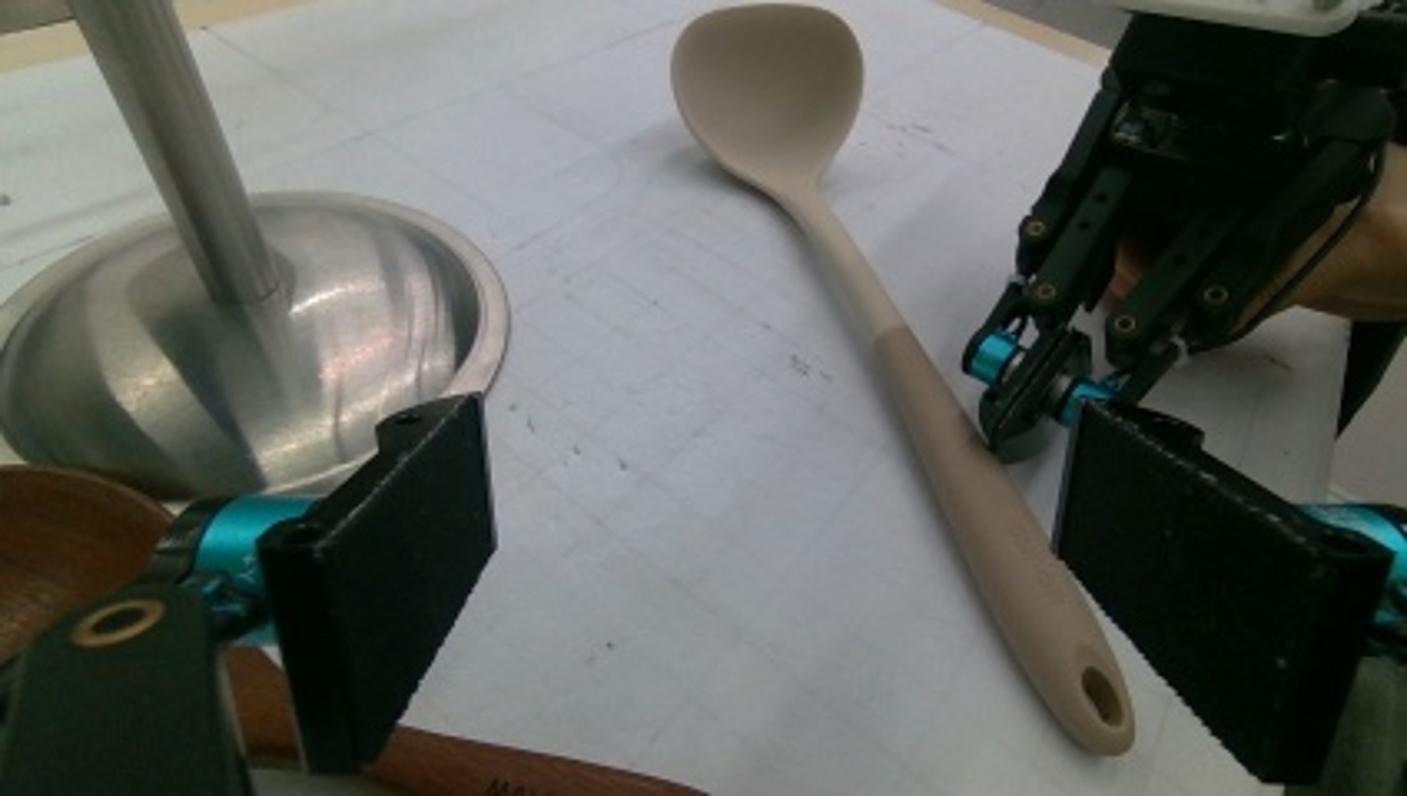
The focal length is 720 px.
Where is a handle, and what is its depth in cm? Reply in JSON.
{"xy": [1036, 605], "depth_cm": 18.0}
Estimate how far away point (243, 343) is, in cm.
21.0
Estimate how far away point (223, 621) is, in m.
0.068
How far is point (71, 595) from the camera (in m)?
0.157
